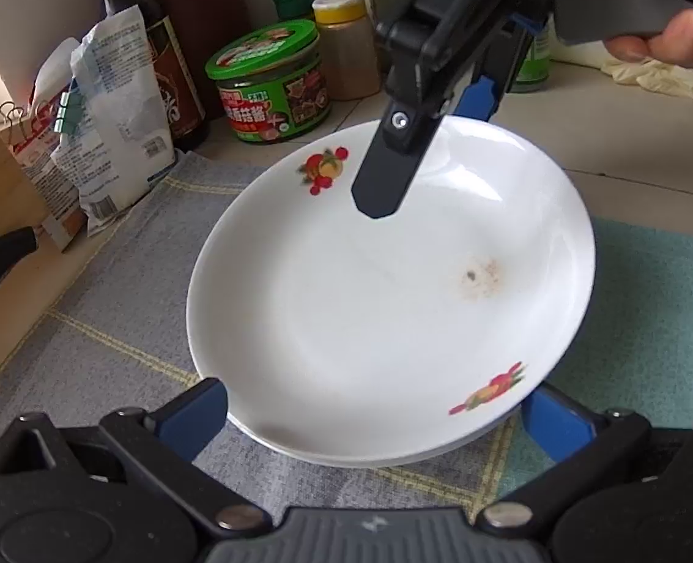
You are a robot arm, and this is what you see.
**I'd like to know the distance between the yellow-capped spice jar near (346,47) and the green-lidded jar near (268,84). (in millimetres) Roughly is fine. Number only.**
91

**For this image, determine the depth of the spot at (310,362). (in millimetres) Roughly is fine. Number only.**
186

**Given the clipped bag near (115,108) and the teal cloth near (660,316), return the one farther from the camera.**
clipped bag

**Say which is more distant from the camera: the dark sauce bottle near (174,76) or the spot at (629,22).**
dark sauce bottle near (174,76)

